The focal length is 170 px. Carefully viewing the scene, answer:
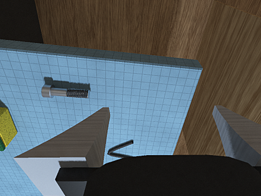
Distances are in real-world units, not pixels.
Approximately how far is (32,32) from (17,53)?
95.5 cm

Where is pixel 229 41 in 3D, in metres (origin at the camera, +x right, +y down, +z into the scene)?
(0.450, -0.254, 0.736)

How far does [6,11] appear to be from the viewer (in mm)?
804

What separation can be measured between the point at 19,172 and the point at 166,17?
0.997 metres

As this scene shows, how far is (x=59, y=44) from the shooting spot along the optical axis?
1150mm

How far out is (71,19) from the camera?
41.37 inches

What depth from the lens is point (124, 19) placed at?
1.026m

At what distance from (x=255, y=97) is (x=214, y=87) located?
11.75 inches

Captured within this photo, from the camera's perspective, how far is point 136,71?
0.739 ft

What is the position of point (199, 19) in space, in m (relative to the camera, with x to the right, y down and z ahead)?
(0.419, -0.473, 0.998)

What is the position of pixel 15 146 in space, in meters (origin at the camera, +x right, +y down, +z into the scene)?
(-0.208, 0.088, 0.332)

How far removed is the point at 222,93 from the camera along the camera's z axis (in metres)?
0.773

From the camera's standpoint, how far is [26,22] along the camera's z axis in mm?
956

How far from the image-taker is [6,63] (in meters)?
0.229

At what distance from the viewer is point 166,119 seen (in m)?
0.274

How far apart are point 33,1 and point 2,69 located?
98.9 centimetres
